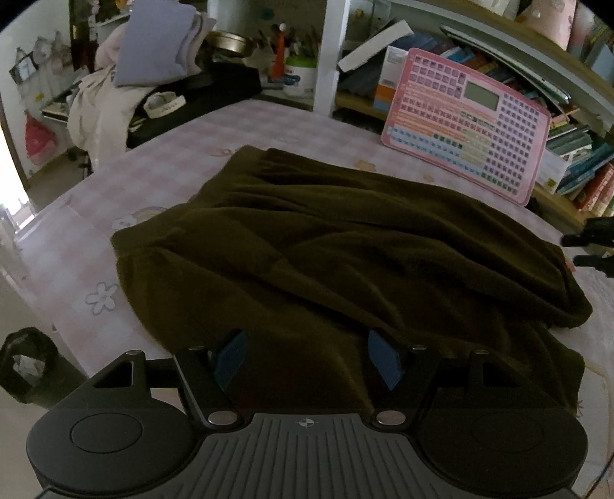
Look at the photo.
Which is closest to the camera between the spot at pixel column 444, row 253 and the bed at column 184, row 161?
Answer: The spot at pixel column 444, row 253.
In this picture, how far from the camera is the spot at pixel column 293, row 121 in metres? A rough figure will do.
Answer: Around 0.51m.
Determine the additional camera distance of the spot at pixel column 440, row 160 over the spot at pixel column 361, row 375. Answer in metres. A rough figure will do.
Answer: Around 0.28m.
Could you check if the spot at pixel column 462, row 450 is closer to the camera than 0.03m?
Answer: No.
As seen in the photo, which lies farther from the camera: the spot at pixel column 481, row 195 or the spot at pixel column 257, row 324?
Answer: The spot at pixel column 481, row 195.
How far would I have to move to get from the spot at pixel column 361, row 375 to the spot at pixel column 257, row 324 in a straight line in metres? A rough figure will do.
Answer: Around 0.08m.
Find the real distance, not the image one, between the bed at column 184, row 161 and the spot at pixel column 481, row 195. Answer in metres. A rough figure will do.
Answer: Around 0.48m.
